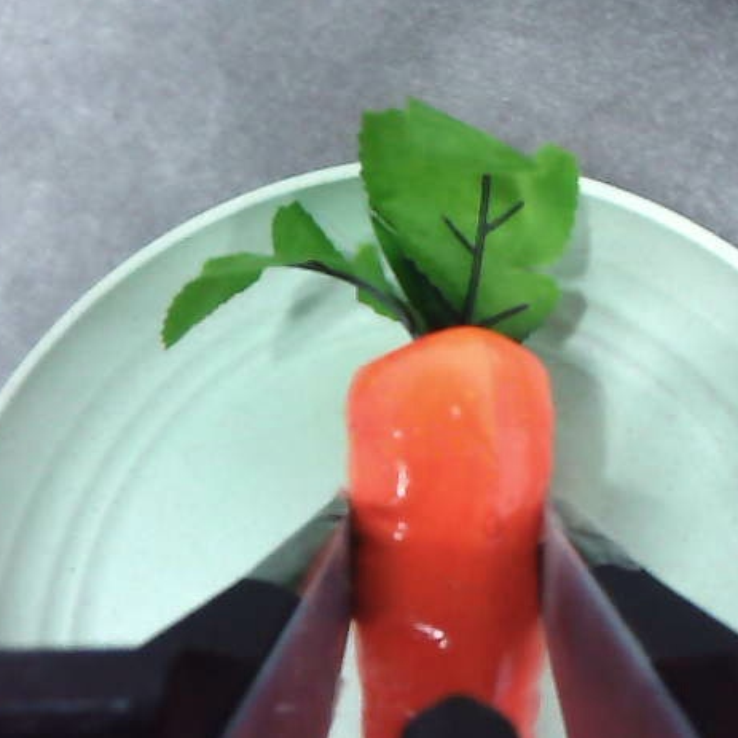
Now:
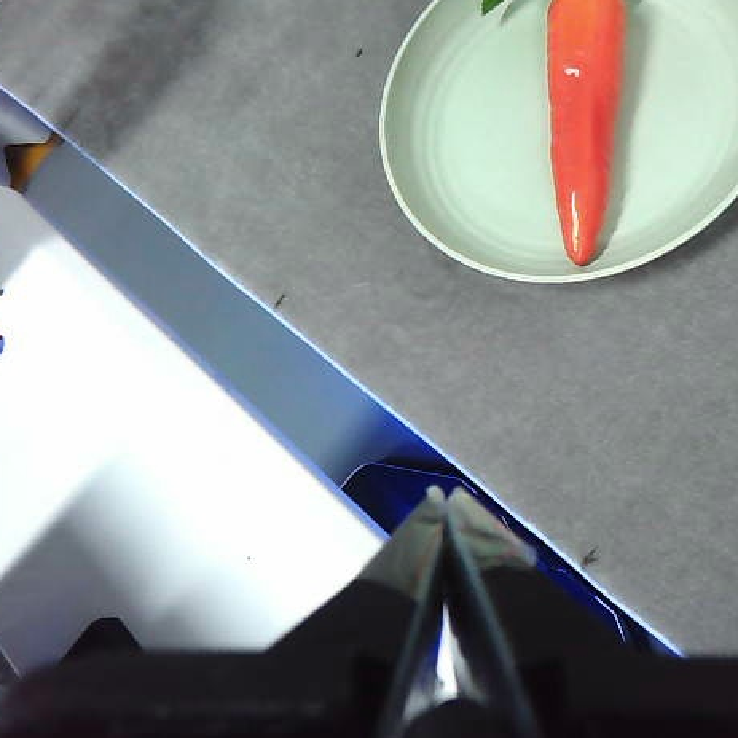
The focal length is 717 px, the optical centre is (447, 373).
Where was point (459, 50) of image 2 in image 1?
[143, 424]
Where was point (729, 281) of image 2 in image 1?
out of view
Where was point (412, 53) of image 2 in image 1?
[6, 457]
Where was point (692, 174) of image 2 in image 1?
out of view
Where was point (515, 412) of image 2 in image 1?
out of view
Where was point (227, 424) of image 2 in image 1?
out of view
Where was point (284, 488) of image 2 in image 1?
out of view
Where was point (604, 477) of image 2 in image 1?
out of view
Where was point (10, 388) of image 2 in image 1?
out of view
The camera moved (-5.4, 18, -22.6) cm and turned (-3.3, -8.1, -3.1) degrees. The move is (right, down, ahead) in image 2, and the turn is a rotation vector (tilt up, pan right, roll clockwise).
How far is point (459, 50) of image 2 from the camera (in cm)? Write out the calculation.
In image 1: (143, 424)
Lens distortion: small
Without the rotation = (143, 424) rotated by (3.3, 8.1, 3.1) degrees = (256, 368)
Shift in y = 368 - 50 = 318 px
Pixels from centre = 368 - 373 = -5 px
Depth = (focal length × move down - pixels from centre × move ahead) / shift = (717 × 18 - (-5) × (-22.6)) / 318 = (12906 - 113) / 318 = 12793 / 318 = 40.2 cm
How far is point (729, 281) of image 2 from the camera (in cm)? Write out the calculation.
In image 1: out of view, so can't triangulate
Depth ≈ 33.8 cm
